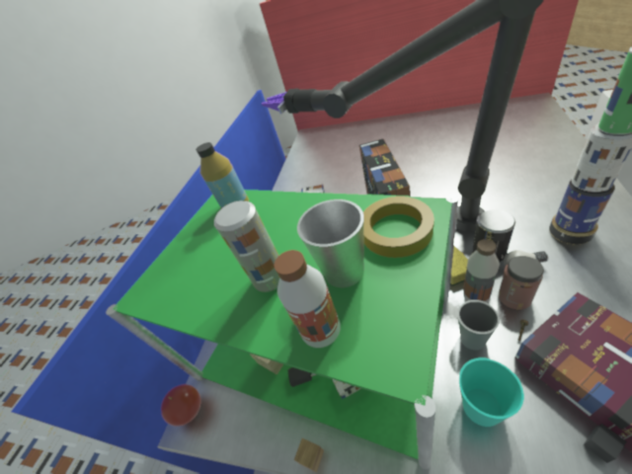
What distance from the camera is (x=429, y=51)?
56.5 cm

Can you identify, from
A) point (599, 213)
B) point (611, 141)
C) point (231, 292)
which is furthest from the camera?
point (599, 213)

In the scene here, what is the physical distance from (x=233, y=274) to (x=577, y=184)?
699mm

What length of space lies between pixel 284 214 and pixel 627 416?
590 millimetres

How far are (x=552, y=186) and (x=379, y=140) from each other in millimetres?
530

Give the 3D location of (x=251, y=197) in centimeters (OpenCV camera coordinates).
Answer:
(-13.4, -8.3, 63.6)

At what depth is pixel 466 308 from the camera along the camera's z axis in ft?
1.931

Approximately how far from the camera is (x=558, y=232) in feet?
2.328

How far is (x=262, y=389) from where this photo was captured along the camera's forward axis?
64.0 cm

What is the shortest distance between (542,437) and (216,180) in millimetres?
685

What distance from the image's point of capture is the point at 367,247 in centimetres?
45.9

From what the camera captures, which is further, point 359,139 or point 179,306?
point 359,139

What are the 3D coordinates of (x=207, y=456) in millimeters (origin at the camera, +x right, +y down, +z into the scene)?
(-205, 417, 582)

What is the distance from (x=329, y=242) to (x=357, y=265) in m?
0.063

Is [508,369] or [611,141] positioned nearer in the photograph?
[508,369]

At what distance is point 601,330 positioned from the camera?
512 mm

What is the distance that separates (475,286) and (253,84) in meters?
2.603

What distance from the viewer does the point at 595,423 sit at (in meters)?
0.479

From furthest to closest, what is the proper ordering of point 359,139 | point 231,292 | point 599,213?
1. point 359,139
2. point 599,213
3. point 231,292

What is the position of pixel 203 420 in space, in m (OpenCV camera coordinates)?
(-0.231, 0.377, 0.632)

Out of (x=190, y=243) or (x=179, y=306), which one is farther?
(x=190, y=243)

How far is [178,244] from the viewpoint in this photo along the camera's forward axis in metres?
0.582

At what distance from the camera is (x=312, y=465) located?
504 millimetres
